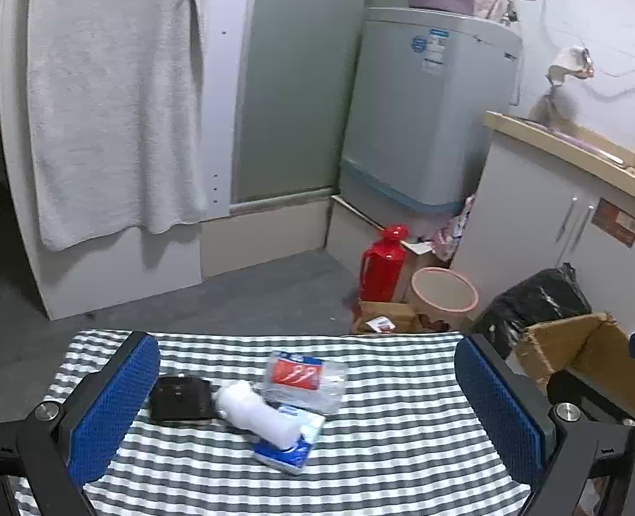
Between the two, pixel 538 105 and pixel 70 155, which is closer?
pixel 70 155

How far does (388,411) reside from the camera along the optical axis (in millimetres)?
401

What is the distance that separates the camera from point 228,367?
16.78 inches

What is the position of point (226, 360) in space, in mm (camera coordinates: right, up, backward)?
(-114, -131, -434)

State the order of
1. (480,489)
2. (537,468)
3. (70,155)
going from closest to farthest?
(537,468), (480,489), (70,155)

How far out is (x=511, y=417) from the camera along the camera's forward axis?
74 millimetres

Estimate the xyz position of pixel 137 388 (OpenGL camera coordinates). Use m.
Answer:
(-0.053, -0.040, -0.092)

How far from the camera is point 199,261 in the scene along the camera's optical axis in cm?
128.0

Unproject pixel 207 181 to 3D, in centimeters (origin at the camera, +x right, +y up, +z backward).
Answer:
(-37.4, 25.9, -116.3)

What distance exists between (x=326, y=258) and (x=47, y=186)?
3.809ft

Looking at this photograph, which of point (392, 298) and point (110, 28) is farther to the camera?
point (392, 298)

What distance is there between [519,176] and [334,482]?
0.973 m

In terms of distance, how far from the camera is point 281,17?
0.993 metres

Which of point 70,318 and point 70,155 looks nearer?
point 70,155

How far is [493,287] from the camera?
110.7 cm

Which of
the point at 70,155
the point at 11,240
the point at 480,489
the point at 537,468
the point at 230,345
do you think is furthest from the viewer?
the point at 11,240

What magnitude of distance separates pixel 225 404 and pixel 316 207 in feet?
4.026

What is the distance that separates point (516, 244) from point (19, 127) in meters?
1.473

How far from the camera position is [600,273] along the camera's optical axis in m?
0.781

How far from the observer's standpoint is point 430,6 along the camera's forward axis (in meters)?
1.010

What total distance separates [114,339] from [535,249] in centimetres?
107.9

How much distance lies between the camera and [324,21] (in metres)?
1.082

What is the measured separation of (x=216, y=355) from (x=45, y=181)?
0.734 metres
